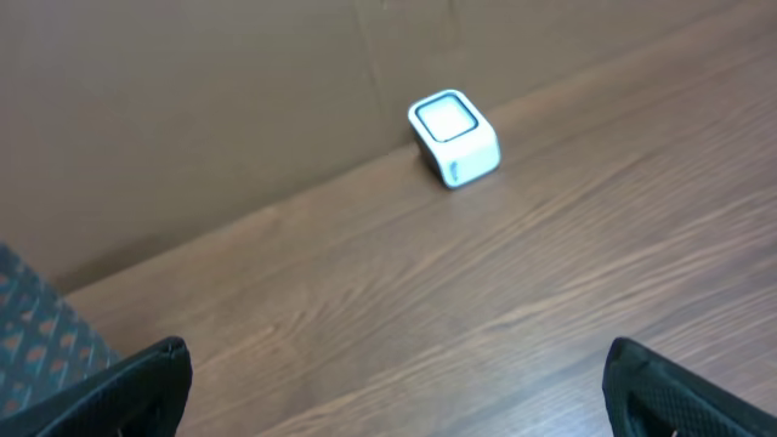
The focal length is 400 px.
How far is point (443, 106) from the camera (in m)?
0.578
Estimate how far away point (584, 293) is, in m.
0.396
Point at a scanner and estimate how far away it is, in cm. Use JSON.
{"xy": [455, 138], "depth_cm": 54.5}
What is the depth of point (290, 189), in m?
0.686
